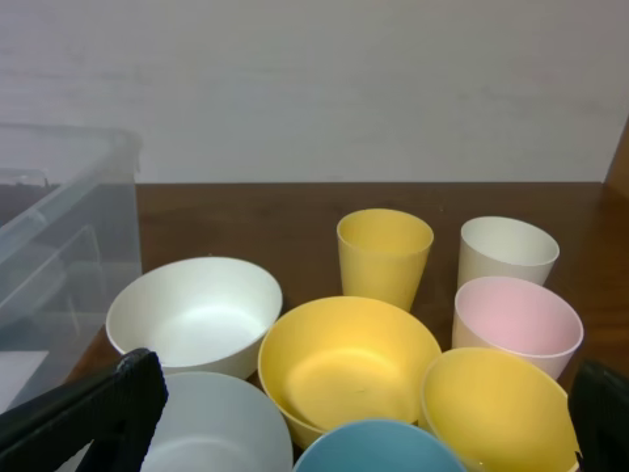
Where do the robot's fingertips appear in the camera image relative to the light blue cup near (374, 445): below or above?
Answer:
Above.
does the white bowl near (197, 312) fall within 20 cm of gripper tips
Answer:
No.
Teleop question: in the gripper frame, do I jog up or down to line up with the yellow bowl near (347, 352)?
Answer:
down
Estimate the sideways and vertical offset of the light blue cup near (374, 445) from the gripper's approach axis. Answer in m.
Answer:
right 0.006 and down 0.097
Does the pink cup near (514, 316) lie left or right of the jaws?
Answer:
right
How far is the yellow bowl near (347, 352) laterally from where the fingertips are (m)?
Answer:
left 0.011
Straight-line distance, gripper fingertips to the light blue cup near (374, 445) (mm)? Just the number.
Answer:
116
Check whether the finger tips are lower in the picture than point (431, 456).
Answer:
No.
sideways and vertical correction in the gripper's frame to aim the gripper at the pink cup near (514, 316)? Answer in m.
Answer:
right 0.110 and down 0.110
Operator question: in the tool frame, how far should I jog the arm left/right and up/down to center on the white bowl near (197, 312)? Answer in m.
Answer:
left 0.138 and down 0.136
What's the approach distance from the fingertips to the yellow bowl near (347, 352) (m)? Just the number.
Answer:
0.193
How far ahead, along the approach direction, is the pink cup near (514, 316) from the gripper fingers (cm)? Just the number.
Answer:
18.4
